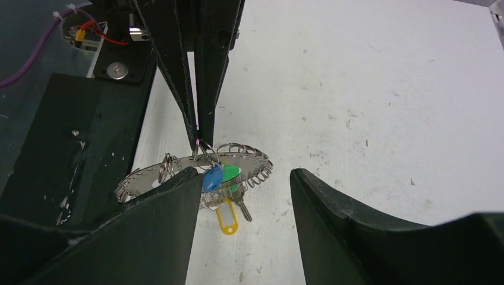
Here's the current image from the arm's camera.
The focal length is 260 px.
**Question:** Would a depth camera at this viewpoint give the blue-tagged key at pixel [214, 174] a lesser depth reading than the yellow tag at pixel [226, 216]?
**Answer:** yes

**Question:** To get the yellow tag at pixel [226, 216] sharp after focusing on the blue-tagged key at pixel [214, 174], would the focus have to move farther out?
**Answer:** yes

